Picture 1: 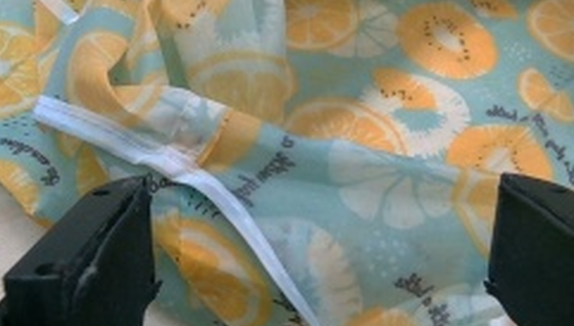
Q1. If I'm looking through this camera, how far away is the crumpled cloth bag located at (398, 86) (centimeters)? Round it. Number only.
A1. 22

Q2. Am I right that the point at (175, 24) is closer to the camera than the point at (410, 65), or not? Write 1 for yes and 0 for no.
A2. 1

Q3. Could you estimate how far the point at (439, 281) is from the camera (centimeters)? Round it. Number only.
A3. 14

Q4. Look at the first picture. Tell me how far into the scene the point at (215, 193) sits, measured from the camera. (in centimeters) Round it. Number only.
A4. 12

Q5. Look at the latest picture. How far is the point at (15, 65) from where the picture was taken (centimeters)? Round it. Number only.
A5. 20

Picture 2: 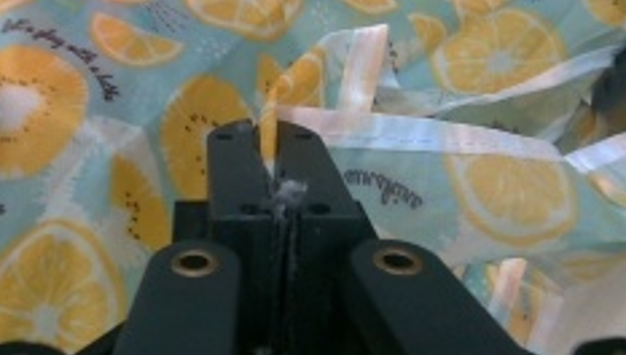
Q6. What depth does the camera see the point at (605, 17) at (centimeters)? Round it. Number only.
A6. 24

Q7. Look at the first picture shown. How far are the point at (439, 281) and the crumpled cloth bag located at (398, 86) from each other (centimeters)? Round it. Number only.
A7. 11

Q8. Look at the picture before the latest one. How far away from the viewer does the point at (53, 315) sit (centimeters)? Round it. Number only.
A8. 7

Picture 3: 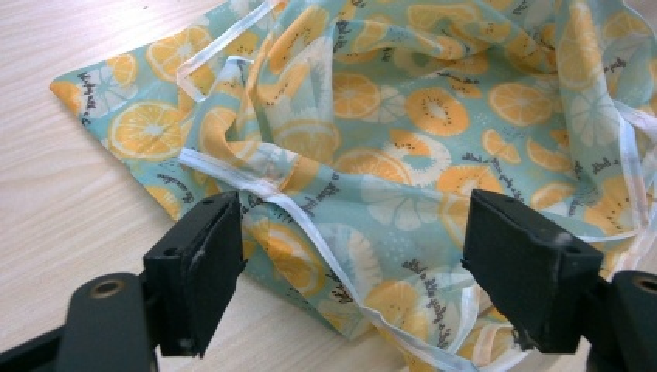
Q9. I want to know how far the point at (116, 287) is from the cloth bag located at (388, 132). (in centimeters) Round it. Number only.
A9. 19

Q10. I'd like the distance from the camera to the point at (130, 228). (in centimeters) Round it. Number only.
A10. 18

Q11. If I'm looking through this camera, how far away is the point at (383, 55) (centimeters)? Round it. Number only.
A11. 25

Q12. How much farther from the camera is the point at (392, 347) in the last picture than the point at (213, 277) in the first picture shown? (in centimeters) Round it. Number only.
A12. 3

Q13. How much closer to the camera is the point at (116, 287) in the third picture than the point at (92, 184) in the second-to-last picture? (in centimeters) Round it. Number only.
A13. 11

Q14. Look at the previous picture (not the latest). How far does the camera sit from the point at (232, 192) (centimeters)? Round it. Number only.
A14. 9

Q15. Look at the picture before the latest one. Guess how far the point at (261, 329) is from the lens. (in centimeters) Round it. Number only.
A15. 8

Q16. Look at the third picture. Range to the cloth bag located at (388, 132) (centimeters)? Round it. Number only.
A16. 23

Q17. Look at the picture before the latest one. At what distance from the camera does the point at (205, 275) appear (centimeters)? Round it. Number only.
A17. 7

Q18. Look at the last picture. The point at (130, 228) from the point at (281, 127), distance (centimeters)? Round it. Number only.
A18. 10

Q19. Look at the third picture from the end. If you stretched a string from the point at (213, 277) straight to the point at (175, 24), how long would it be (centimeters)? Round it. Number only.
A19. 8

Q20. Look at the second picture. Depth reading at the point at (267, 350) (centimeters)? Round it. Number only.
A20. 9

